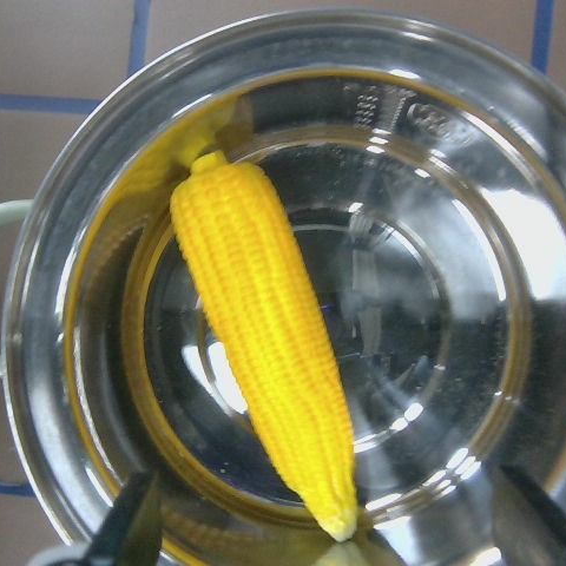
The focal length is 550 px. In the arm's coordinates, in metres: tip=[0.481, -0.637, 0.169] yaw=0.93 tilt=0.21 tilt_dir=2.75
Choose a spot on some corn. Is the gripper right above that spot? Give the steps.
Corn: pixel (241, 252)
Where the gripper would land: (320, 434)
Gap right in the image ~ -0.031 m
Gap up in the image ~ 0.079 m
Image right, in the arm's axes = (cos(yaw), sin(yaw)) = (cos(0.93), sin(0.93)) = (0.598, 0.802)
Image up, in the arm's axes = (-sin(yaw), cos(yaw)) = (-0.802, 0.598)
Move = gap right * image right + gap up * image up = -0.031 * (0.598, 0.802) + 0.079 * (-0.802, 0.598) = (-0.082, 0.022) m
Target = tip + move = (0.481, -0.637) + (-0.082, 0.022) = (0.399, -0.615) m
Distance to move = sqrt((-0.082)**2 + 0.022**2) = 0.085 m
Lined up (within 0.02 m)? 0.085 >= 0.02, so no
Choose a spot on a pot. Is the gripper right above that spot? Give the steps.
Pot: pixel (466, 215)
Where the gripper would land: (320, 434)
Gap right in the image ~ 0.076 m
Gap up in the image ~ 0.102 m
Image right, in the arm's axes = (cos(yaw), sin(yaw)) = (cos(0.93), sin(0.93)) = (0.598, 0.802)
Image up, in the arm's axes = (-sin(yaw), cos(yaw)) = (-0.802, 0.598)
Move = gap right * image right + gap up * image up = 0.076 * (0.598, 0.802) + 0.102 * (-0.802, 0.598) = (-0.036, 0.122) m
Target = tip + move = (0.481, -0.637) + (-0.036, 0.122) = (0.445, -0.515) m
Distance to move = sqrt((-0.036)**2 + 0.122**2) = 0.127 m
Lined up (within 0.02 m)? 0.127 >= 0.02, so no
